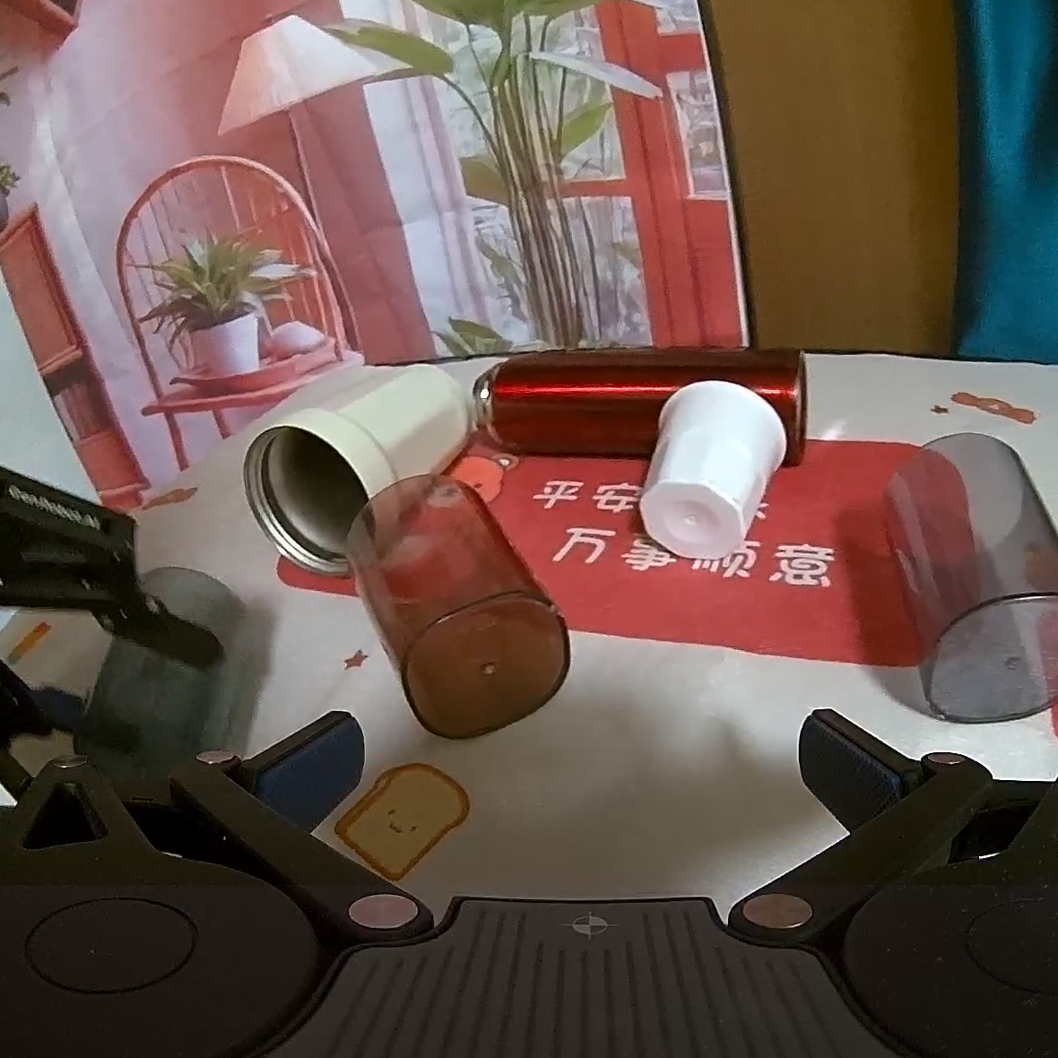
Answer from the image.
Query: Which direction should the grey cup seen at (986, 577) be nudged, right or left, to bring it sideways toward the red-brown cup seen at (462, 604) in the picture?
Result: left
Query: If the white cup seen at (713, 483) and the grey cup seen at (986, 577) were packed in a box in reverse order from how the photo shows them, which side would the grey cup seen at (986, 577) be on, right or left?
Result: left
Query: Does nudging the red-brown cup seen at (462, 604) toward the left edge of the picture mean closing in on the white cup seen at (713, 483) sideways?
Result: no
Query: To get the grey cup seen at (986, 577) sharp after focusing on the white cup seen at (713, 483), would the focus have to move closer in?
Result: yes
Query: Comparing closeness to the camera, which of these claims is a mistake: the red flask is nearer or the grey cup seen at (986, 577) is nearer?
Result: the red flask is nearer
